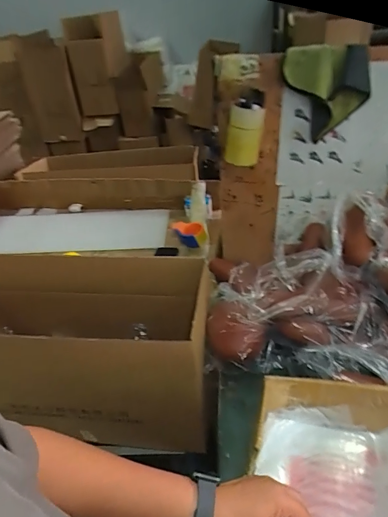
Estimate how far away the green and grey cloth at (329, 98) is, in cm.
82.0
